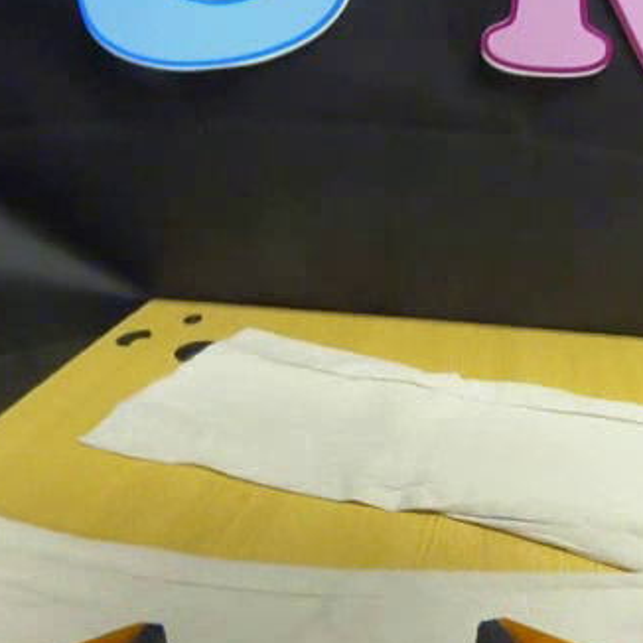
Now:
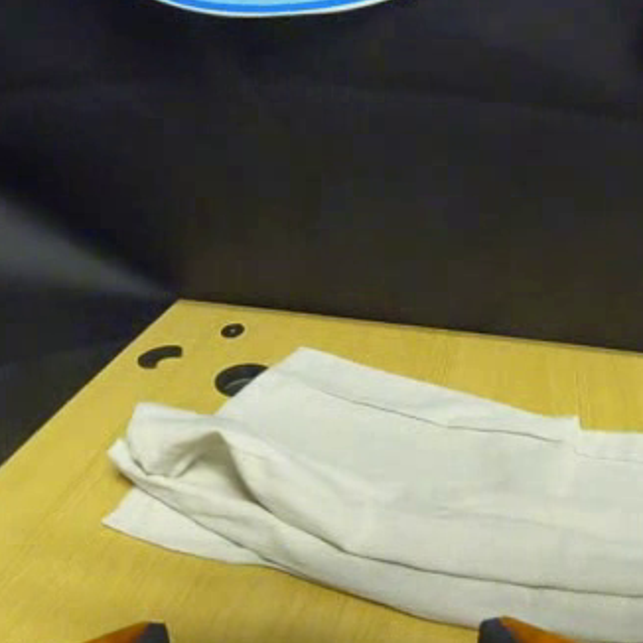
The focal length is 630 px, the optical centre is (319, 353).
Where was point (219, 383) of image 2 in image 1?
[176, 354]
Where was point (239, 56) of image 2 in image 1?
[185, 100]
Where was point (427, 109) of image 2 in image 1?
[322, 133]
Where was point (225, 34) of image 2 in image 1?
[174, 83]
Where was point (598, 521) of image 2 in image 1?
[457, 439]
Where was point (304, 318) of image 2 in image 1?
[252, 309]
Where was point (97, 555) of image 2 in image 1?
[69, 464]
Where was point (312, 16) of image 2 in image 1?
[234, 68]
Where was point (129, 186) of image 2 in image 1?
[109, 202]
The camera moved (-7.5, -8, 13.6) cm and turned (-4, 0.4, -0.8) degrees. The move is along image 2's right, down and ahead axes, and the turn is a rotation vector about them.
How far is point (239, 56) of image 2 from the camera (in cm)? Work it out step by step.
Same point in image 1: (185, 100)
Lens distortion: too large to triangulate
Depth: about 42.2 cm
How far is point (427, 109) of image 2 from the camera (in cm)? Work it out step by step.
Same point in image 1: (322, 133)
Lens distortion: too large to triangulate
Depth: about 42.2 cm
